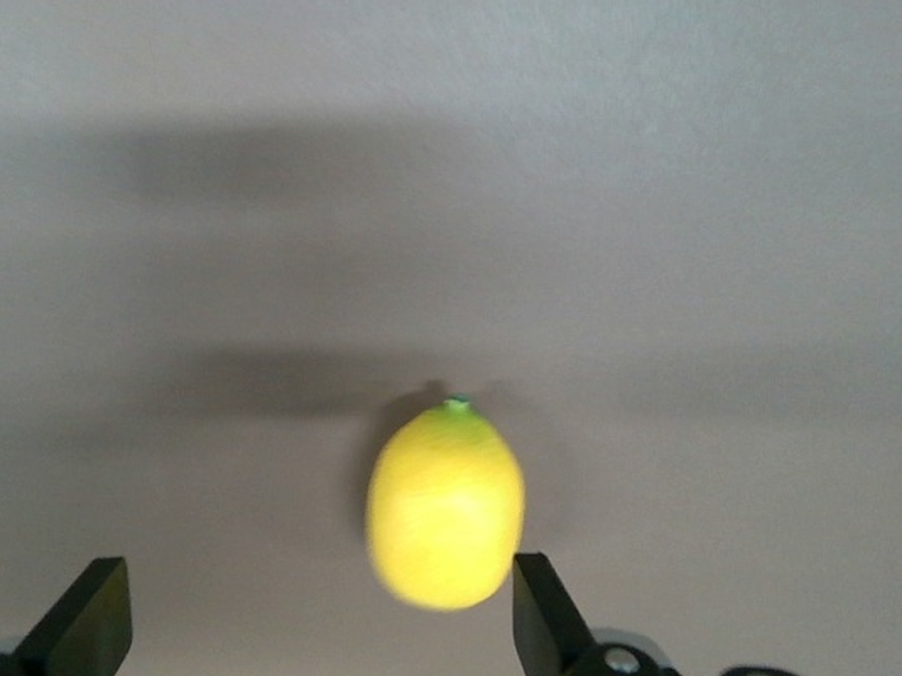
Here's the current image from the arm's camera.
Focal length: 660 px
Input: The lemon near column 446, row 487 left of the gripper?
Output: Nope.
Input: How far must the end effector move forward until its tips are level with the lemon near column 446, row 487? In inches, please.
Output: About 2.8in.
